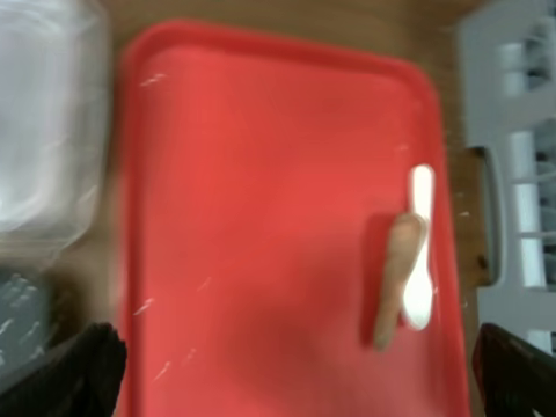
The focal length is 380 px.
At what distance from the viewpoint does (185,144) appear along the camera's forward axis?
0.31 meters

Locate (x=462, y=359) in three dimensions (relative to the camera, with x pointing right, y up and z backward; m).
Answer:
(0.176, -0.144, -0.345)

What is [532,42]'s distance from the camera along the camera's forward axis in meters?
0.35

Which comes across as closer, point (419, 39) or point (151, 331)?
point (151, 331)

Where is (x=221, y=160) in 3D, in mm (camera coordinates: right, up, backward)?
(-46, 40, -315)

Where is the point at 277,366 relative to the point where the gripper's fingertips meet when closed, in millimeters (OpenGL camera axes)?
(-5, -94, -209)

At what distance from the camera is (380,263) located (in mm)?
347

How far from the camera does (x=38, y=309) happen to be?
10.28 inches

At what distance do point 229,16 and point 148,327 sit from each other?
0.27 metres

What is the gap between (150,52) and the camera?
307 millimetres

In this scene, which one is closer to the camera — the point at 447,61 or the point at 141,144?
the point at 141,144

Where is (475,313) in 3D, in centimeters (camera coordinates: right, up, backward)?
(20.6, -10.9, -37.9)

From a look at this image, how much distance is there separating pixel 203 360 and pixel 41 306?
118mm

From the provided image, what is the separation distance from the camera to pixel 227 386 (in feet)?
0.95

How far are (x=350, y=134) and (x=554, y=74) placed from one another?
0.623ft

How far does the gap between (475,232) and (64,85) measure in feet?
1.32

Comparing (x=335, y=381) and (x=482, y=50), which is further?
(x=482, y=50)

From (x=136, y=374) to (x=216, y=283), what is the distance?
8.4cm

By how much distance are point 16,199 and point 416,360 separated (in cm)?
35.0

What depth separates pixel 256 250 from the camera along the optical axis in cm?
31.3

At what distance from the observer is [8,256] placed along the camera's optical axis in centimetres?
26.1

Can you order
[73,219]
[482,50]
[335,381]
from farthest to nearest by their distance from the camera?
[482,50], [335,381], [73,219]

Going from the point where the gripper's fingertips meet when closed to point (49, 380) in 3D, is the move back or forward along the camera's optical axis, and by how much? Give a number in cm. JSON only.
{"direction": "back", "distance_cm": 2.4}

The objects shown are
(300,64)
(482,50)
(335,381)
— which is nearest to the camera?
(335,381)

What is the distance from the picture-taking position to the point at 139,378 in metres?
0.27

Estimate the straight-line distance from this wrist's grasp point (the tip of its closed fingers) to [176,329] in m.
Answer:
0.21

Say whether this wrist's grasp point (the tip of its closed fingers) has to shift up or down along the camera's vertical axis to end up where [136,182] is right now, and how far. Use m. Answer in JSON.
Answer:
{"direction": "up", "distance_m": 0.054}
